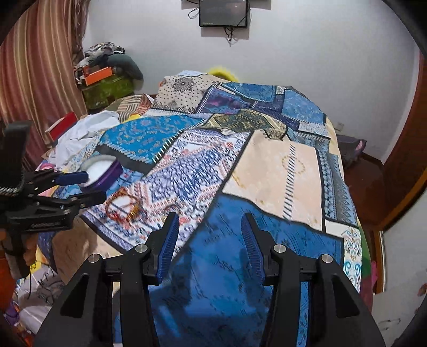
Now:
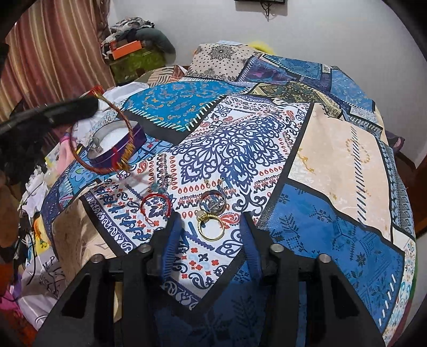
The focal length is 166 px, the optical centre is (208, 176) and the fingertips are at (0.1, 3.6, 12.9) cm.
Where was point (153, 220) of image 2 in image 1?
[135, 225]
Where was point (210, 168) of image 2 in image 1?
[170, 191]
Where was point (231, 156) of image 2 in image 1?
[183, 182]
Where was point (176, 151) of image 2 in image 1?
[147, 180]
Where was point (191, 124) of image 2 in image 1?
[156, 157]
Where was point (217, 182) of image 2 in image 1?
[174, 199]
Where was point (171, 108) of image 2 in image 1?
[140, 143]
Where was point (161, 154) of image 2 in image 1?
[136, 183]
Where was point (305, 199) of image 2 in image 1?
[235, 204]
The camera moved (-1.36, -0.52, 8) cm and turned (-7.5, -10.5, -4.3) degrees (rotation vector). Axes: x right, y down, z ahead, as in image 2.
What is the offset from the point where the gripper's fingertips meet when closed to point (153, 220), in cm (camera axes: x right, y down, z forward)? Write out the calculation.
Match in image 1: (135, 225)
Lens distortion: too large to triangulate
Depth ≈ 12.1 cm
Right of the camera ≈ -4.3 cm
Down from the camera ≈ 3.4 cm
From the fingertips = (right, down, depth) − fingertips = (-4.3, 3.4, 12.1) − (0.1, 3.6, 12.9) = (-4.4, -0.2, -0.8) cm
Would closing now pinch that exact spot? maybe
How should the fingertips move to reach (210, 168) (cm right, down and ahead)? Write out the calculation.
Match in image 1: (170, 191)
Lens distortion: small
Without the rotation = (170, 191) rotated by (7.5, 10.5, 4.3) degrees = (201, 167)
Parallax in x = 201 − 210 = -9 px, too small to triangulate
Depth ≈ 15.3 cm
Right of the camera = (x − centre x) × depth ÷ focal length = (210 − 208) × 15.3 ÷ 166 = 0.2 cm
Down from the camera = (y − centre y) × depth ÷ focal length = (168 − 176) × 15.3 ÷ 166 = -0.7 cm
From the fingertips = (right, down, depth) − fingertips = (0.2, -0.7, 15.3) − (0.1, 3.6, 12.9) = (0.1, -4.3, 2.4) cm
Would closing now pinch that exact spot? no
